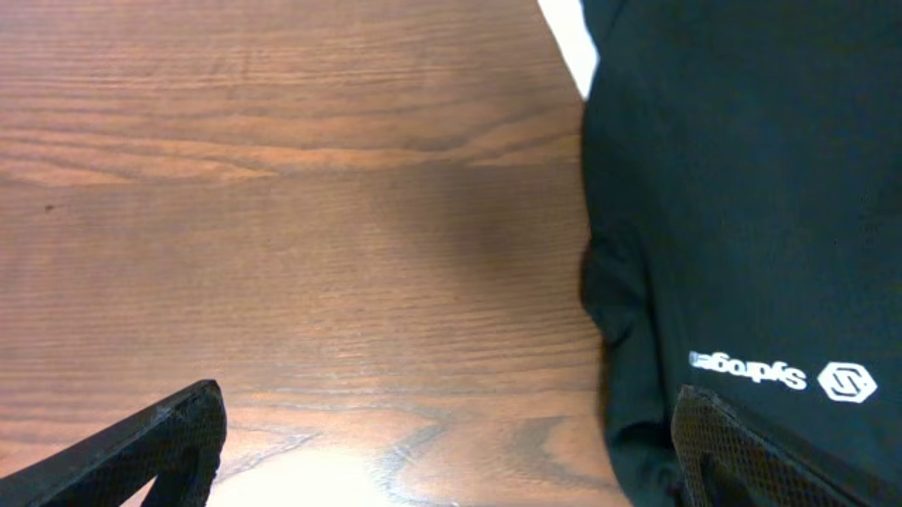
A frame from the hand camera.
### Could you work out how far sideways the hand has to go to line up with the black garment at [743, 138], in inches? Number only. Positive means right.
8.1

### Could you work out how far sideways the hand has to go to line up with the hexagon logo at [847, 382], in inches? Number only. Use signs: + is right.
9.6

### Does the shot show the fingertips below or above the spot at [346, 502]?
above

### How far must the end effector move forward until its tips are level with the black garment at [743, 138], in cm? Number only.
25.2

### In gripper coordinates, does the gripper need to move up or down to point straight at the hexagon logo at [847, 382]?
down

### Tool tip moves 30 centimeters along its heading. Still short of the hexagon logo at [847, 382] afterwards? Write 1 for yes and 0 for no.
0

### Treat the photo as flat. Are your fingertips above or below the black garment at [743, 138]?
below

